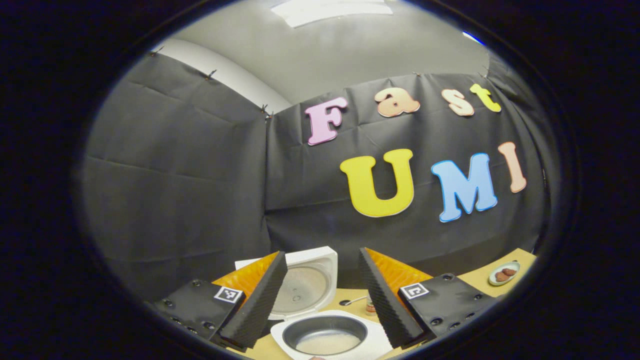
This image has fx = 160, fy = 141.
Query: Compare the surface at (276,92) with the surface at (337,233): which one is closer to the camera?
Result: surface at (337,233)
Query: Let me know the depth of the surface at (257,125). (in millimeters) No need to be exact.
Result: 1152
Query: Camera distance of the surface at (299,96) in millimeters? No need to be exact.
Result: 2649
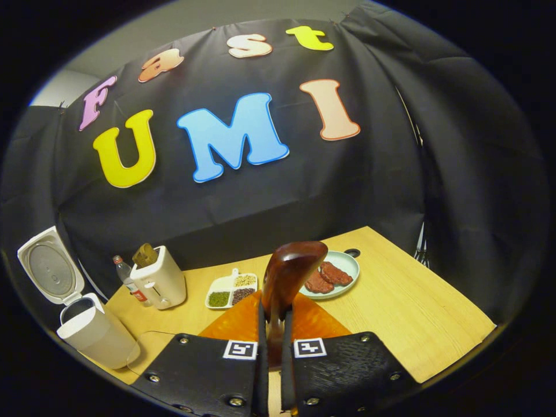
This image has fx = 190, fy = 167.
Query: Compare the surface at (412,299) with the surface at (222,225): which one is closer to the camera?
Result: surface at (412,299)
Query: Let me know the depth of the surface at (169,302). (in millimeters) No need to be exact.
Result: 438
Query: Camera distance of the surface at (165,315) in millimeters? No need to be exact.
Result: 411
